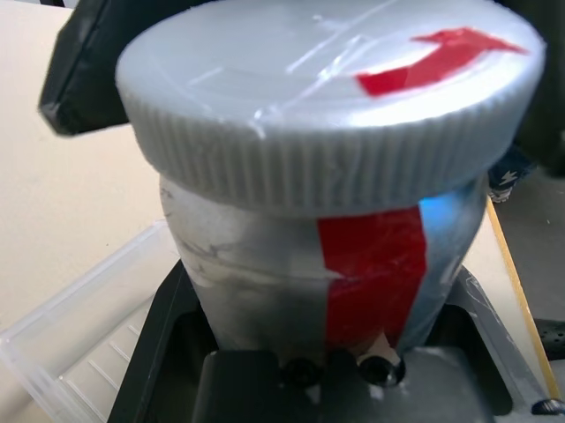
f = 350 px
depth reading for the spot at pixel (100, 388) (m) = 0.18
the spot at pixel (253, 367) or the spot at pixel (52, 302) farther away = spot at pixel (52, 302)
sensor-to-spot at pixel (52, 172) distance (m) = 0.30
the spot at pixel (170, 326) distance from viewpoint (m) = 0.08
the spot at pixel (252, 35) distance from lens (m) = 0.05
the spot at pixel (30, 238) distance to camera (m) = 0.25
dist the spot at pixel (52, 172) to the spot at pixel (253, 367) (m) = 0.32
